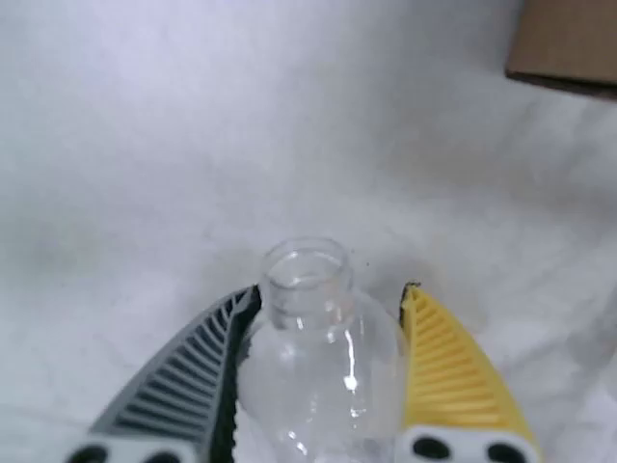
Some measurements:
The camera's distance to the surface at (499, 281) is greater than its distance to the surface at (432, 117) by 2.2 cm.
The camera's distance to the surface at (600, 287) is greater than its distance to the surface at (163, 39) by 2.6 cm.
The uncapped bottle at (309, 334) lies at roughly 13.1 cm from the camera.
